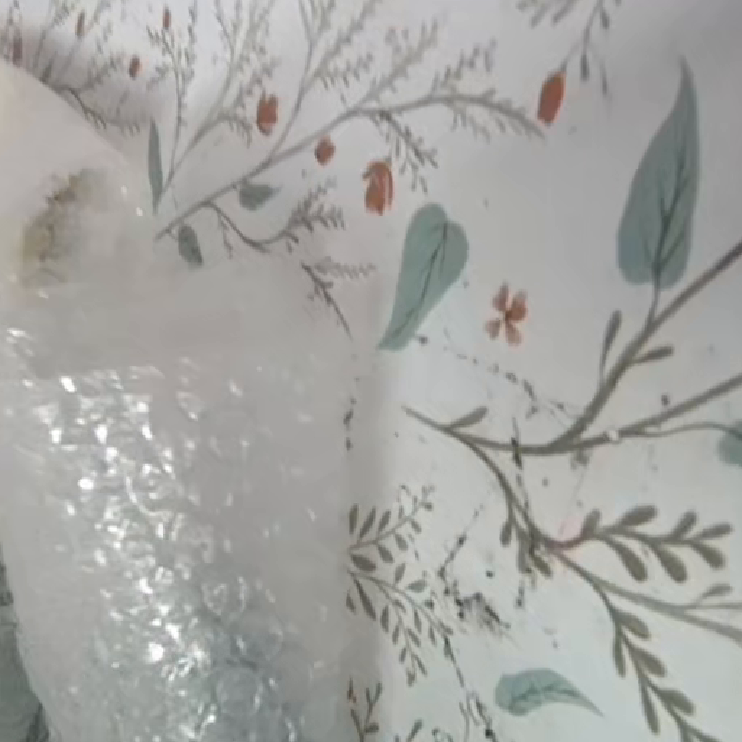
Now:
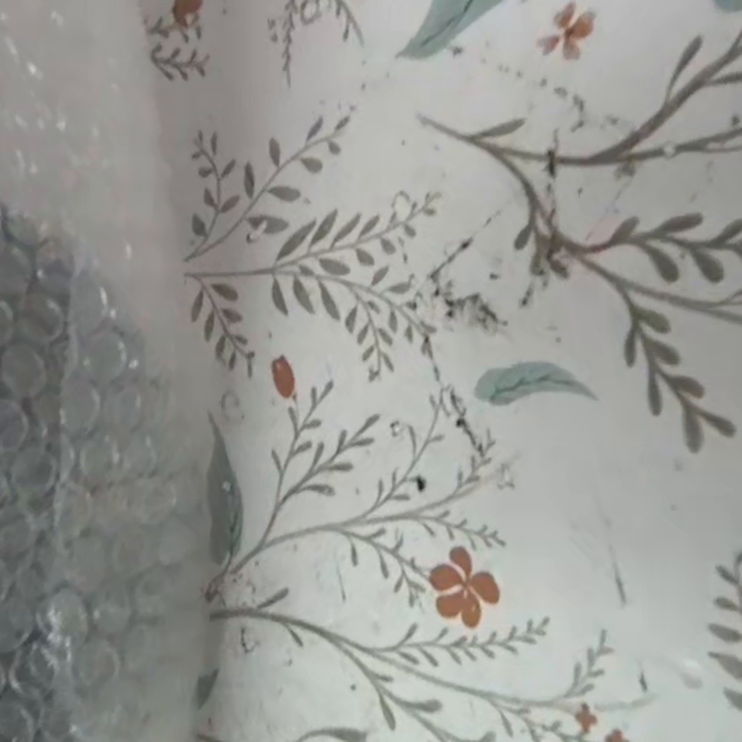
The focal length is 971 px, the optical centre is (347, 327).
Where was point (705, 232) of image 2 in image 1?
[661, 525]
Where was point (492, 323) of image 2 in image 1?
[497, 625]
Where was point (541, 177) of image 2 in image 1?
[510, 467]
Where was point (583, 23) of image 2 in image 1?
[518, 305]
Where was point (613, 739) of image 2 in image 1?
out of view
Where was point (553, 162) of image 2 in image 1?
[517, 452]
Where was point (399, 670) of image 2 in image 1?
out of view
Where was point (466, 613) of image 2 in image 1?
out of view
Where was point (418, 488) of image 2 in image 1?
out of view
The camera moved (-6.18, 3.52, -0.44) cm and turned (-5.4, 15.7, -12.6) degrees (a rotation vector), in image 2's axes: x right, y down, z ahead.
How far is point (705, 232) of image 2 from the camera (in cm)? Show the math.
In image 1: (661, 525)
Lens distortion: small, but non-square pixels can throw off triangulation
Estimated depth ≈ 16.8 cm
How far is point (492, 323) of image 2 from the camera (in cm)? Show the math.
In image 1: (497, 625)
Lens distortion: small, but non-square pixels can throw off triangulation
Estimated depth ≈ 19.2 cm
